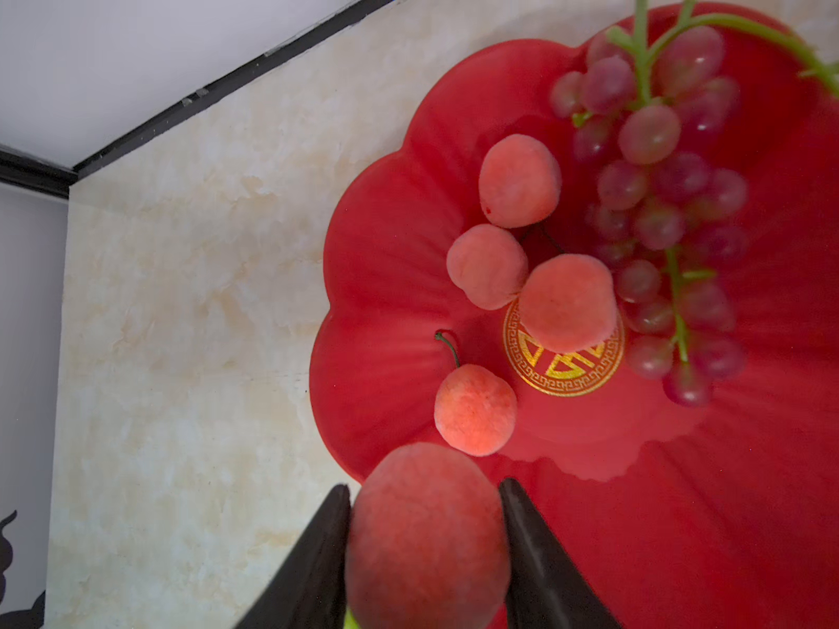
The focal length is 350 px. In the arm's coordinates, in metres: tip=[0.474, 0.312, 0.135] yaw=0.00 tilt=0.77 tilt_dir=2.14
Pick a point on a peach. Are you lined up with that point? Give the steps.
Peach: at (520, 171)
Spot straight below the gripper: (422, 500)
Error right in the picture ≈ 0.018 m
Error up in the picture ≈ 0.114 m
Picture right, in the arm's axes = (cos(yaw), sin(yaw)) = (cos(0.00), sin(0.00)) = (1.000, 0.000)
Picture up, in the arm's axes = (-sin(yaw), cos(yaw)) = (0.000, 1.000)
Move = error right * picture right + error up * picture up = 0.018 * (1.000, 0.000) + 0.114 * (0.000, 1.000) = (0.018, 0.114) m
New position = tip + move = (0.474, 0.312) + (0.018, 0.114) = (0.492, 0.426) m
Length of the move = sqrt(0.018^2 + 0.114^2) = 0.115 m
Lined up (within 0.02 m)? 0.115 >= 0.02, so no
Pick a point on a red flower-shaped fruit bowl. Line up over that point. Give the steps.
Red flower-shaped fruit bowl: at (755, 509)
Spot straight below the gripper: (422, 500)
Error right in the picture ≈ 0.092 m
Error up in the picture ≈ -0.017 m
Picture right, in the arm's axes = (cos(yaw), sin(yaw)) = (cos(0.00), sin(0.00)) = (1.000, 0.000)
Picture up, in the arm's axes = (-sin(yaw), cos(yaw)) = (0.000, 1.000)
Move = error right * picture right + error up * picture up = 0.092 * (1.000, 0.000) + (-0.017) * (0.000, 1.000) = (0.092, -0.017) m
New position = tip + move = (0.474, 0.312) + (0.092, -0.017) = (0.566, 0.295) m
Length of the move = sqrt(0.092^2 + (-0.017)^2) = 0.094 m
Lined up before the move (within 0.02 m)? 0.094 >= 0.02, so no
